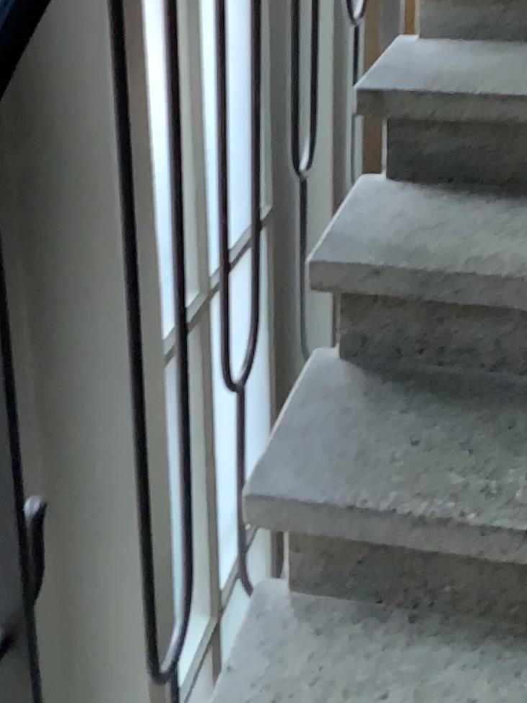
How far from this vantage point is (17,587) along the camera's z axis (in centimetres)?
79

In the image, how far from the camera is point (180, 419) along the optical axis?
1168 millimetres

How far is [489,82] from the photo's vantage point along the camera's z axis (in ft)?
5.66

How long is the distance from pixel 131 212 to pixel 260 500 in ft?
1.39

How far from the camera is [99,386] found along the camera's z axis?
163 cm

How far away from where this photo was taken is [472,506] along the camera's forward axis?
1308 mm

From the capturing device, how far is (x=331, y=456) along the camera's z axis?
1398 millimetres

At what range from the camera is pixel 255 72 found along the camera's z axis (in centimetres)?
140

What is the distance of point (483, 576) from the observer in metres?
1.37

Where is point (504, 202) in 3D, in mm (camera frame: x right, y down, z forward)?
(374, -230, 1745)

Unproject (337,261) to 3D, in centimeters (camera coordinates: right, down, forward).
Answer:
(10, -12, 159)

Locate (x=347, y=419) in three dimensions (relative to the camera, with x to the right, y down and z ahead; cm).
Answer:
(11, 9, 148)

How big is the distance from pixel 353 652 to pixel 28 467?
0.61 metres

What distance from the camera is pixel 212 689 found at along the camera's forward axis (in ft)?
4.31
